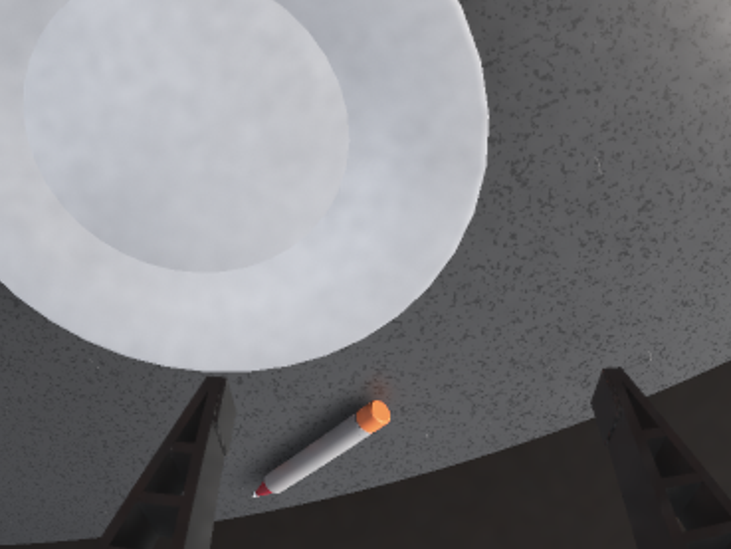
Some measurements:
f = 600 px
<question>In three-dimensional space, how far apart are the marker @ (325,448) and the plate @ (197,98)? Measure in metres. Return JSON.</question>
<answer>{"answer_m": 0.233}</answer>
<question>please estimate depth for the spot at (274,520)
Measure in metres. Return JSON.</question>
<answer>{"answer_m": 0.719}</answer>
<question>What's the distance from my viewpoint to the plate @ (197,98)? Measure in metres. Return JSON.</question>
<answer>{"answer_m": 0.228}</answer>
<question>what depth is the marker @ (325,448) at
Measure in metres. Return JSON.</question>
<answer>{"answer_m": 0.370}</answer>
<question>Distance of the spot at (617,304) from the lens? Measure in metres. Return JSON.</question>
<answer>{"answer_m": 0.311}</answer>
